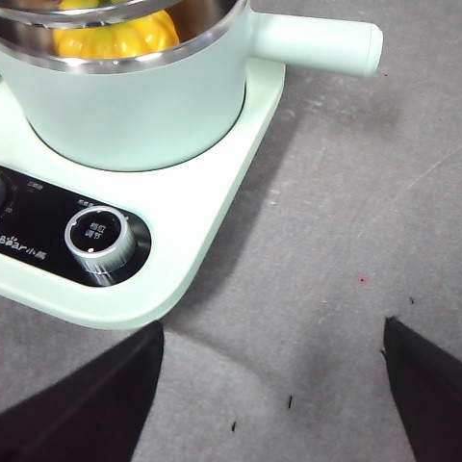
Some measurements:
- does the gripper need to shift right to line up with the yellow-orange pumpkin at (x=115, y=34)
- No.
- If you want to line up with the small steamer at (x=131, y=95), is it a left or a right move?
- Left.
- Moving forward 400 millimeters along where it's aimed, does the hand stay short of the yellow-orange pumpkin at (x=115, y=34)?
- No.
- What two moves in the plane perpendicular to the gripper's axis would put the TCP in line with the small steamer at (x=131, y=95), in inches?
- Left: 2.9 inches, up: 2.2 inches.
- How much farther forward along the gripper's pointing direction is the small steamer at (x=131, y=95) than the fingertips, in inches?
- 5.1 inches.
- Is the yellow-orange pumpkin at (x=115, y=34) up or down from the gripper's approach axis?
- Up.
